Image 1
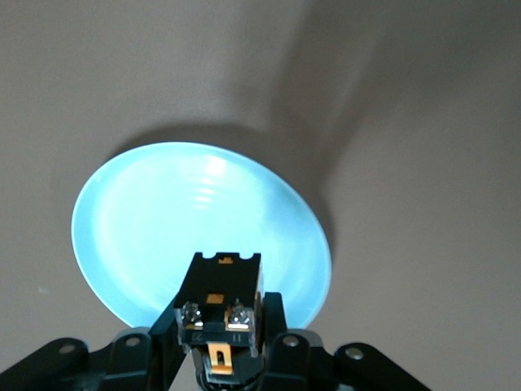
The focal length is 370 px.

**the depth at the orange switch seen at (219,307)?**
12.3 centimetres

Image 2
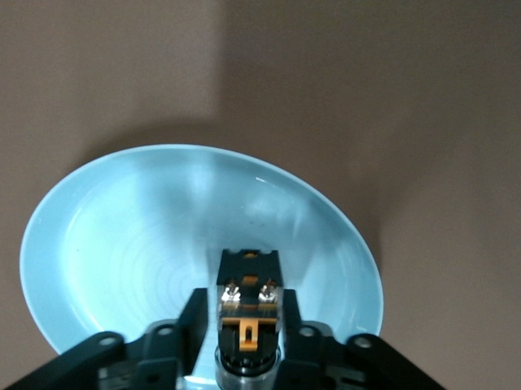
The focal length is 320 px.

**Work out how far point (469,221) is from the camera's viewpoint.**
15.1 centimetres

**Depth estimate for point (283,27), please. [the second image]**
12.1 centimetres

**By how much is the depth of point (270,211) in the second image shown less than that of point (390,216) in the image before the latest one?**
9.2 centimetres

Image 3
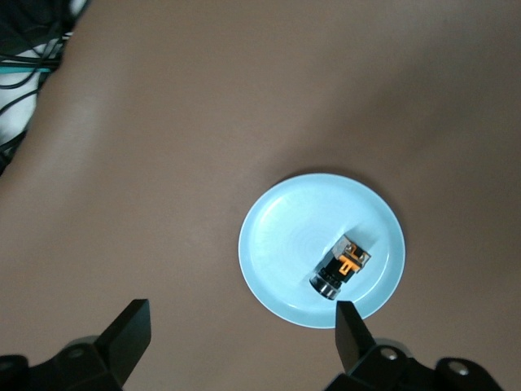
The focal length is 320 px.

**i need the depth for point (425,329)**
37.1 centimetres

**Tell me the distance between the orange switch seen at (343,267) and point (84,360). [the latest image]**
27.0 centimetres

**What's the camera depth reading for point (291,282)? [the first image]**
26.7 centimetres

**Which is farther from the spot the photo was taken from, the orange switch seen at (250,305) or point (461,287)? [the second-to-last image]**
point (461,287)

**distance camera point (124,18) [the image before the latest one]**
12.3 centimetres

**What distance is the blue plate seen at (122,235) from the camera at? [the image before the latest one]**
15.9 centimetres

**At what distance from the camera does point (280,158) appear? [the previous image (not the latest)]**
14.3 centimetres

